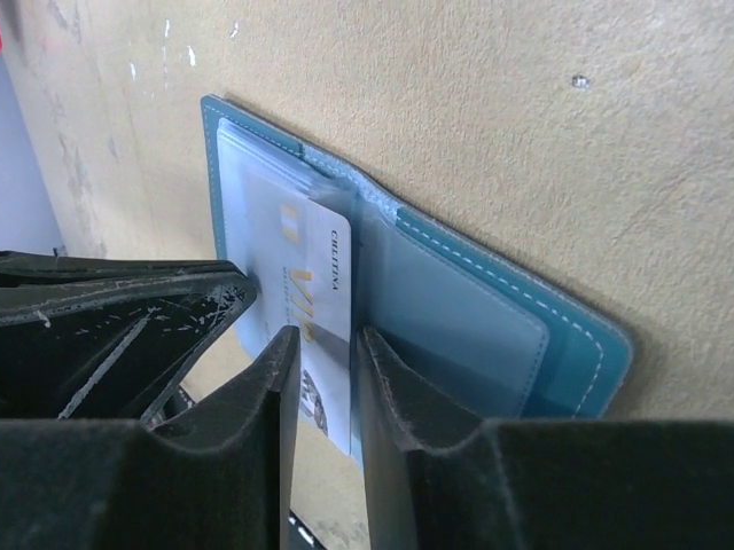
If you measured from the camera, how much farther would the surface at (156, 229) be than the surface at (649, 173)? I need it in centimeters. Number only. 20.6
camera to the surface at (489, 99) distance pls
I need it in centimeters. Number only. 10.0
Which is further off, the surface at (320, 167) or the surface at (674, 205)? surface at (320, 167)
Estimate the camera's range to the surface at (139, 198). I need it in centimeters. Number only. 29.7
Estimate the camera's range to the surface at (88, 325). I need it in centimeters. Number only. 14.1
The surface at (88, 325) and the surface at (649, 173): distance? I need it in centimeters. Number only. 14.3
